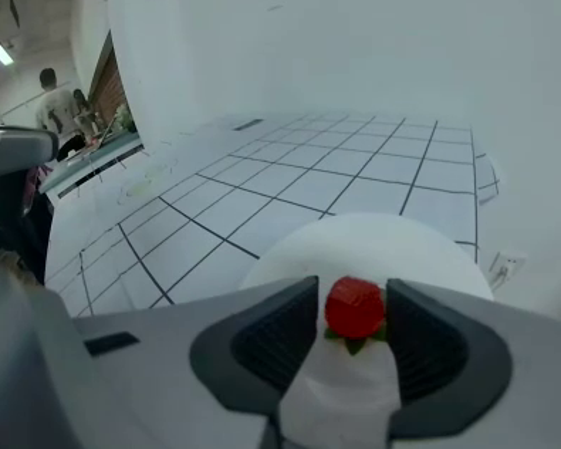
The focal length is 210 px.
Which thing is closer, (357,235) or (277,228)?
(357,235)

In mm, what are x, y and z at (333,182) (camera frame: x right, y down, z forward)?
(58, -47, 235)

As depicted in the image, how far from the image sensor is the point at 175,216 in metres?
0.269

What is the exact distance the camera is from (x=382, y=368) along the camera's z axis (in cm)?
9.5

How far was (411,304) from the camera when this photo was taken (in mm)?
79

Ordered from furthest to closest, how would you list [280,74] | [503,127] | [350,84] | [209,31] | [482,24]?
[209,31]
[280,74]
[350,84]
[503,127]
[482,24]

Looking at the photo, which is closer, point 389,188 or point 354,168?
point 389,188

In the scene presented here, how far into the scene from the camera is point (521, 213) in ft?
0.928

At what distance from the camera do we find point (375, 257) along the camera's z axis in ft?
0.460

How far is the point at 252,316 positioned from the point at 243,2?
2.298 feet

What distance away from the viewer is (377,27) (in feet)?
0.862

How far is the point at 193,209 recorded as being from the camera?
27.0cm

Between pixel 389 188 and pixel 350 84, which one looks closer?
pixel 389 188

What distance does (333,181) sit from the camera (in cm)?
23.6

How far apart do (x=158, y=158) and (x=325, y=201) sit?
0.456 meters

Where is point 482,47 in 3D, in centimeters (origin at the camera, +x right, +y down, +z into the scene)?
(31.2, -28.0, 16.4)

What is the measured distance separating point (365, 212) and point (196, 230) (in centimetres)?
17.3

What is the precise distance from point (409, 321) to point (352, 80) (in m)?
0.463

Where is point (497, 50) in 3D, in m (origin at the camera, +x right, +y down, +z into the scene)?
(0.333, -0.270, 0.148)

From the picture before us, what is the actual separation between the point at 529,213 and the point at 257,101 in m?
0.796

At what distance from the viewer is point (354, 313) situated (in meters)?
0.108

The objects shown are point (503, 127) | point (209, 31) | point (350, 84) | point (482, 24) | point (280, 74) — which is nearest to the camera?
point (482, 24)

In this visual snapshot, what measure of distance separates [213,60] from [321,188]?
699 mm
